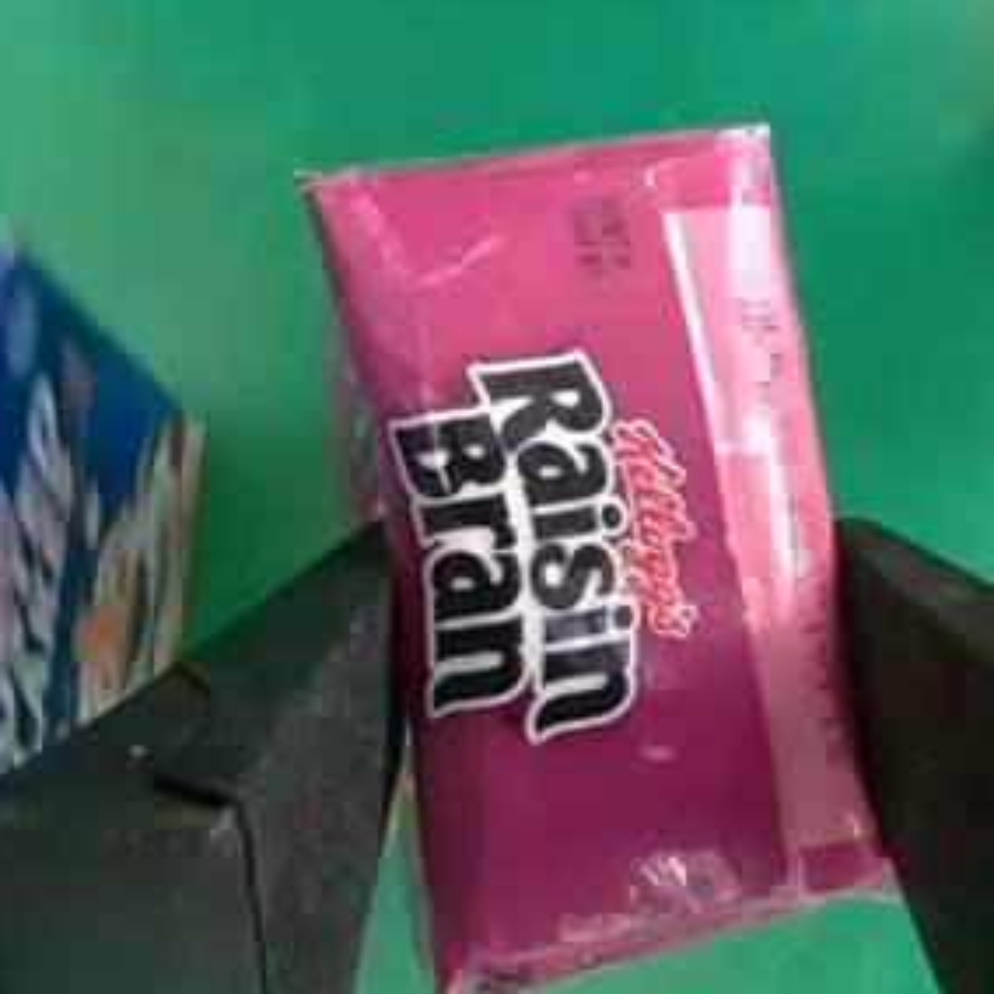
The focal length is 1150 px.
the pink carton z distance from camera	9.4 centimetres.
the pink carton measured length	6.5 centimetres.
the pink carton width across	3.6 centimetres.
